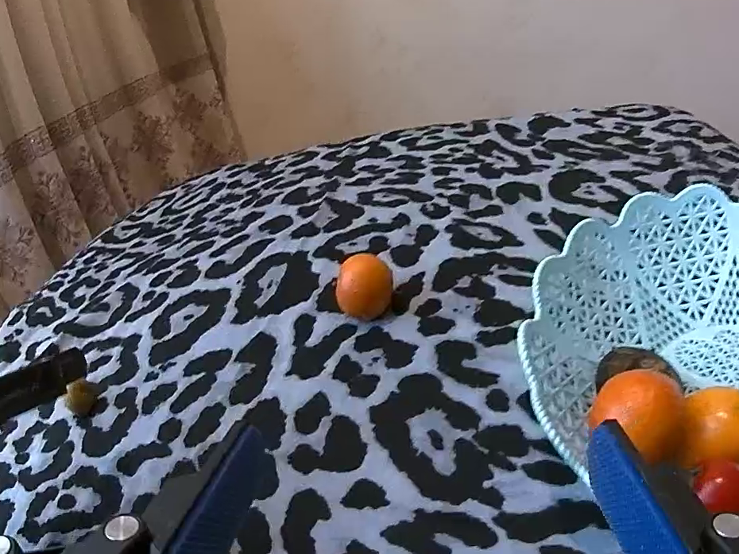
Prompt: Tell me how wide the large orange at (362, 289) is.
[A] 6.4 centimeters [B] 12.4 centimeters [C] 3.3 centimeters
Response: [C]

